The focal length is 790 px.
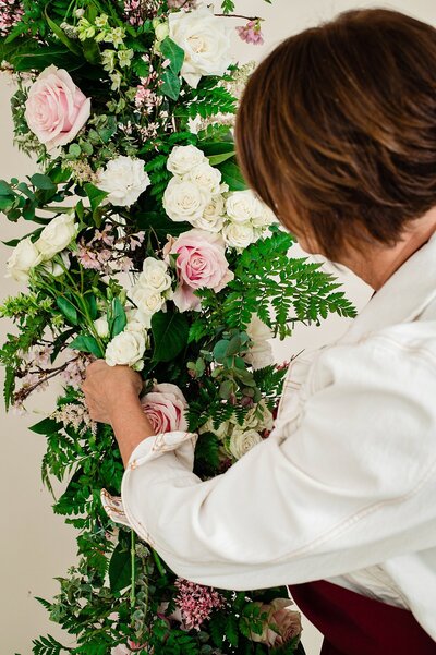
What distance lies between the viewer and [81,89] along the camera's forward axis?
1.12 m

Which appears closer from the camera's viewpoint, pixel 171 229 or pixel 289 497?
pixel 289 497

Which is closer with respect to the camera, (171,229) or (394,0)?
(171,229)

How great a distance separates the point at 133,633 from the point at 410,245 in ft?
2.34

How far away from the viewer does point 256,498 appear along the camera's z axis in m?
0.75

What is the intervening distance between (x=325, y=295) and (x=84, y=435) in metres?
0.42

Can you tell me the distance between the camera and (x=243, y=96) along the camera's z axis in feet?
2.67

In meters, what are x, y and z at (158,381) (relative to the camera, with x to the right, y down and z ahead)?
(-0.09, 0.08, 1.19)

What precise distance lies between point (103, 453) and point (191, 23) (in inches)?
24.6

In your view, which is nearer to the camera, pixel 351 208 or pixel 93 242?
pixel 351 208

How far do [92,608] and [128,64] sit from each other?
0.81 m

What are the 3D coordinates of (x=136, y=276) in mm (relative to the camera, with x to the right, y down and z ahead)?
(-127, -80, 1229)

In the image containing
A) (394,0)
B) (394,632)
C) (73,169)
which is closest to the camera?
(394,632)

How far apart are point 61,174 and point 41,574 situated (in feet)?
4.92

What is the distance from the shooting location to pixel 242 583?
0.82m

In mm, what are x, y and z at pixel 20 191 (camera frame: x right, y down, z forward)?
(-274, -189, 1093)

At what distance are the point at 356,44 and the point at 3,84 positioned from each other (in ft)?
4.48

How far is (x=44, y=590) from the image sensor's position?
2266mm

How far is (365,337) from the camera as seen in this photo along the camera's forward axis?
75 centimetres

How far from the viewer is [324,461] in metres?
0.71

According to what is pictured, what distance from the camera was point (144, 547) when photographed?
1.15 m

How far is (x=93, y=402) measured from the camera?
109cm

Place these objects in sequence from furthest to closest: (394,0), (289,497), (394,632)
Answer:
(394,0) → (394,632) → (289,497)
